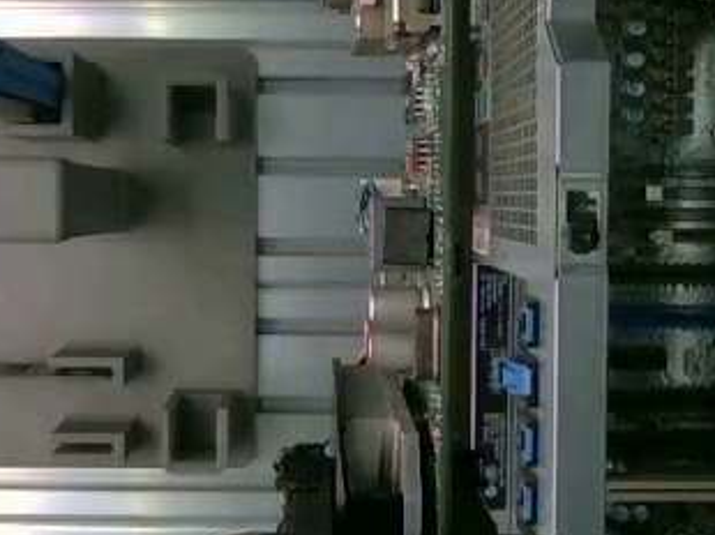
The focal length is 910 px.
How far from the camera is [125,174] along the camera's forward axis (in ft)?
1.44

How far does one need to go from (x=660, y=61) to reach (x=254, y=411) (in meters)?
0.26

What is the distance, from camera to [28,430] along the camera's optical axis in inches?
17.70

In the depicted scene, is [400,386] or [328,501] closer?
[328,501]

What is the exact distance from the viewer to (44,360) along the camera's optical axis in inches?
17.62

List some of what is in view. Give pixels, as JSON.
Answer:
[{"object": "gpu", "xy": [453, 231]}]

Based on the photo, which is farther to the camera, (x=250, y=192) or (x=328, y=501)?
(x=250, y=192)

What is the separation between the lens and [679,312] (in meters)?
0.44

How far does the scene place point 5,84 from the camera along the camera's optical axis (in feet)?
1.09

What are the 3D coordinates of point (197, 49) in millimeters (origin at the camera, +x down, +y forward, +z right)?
(-107, 440, -79)

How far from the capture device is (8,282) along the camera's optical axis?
44.4cm

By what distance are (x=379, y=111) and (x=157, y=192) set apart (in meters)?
0.12

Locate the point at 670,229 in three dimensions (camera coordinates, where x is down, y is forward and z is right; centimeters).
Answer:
(-1.8, 43.4, 14.8)

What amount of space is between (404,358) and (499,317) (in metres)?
0.30

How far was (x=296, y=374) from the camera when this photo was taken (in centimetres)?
45.8

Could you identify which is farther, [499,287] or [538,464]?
[499,287]

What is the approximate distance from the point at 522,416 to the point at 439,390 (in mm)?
205

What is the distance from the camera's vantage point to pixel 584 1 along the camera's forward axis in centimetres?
29.6
